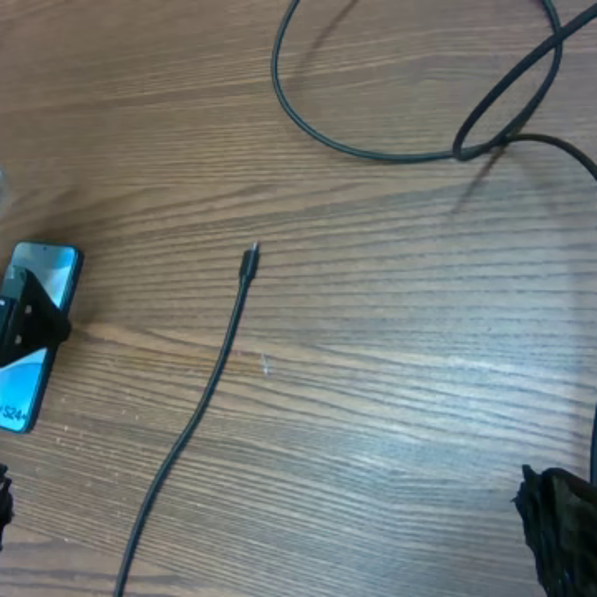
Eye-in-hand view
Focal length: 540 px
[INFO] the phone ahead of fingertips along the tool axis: 11.5 inches
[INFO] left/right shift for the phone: Left: 8.6 inches
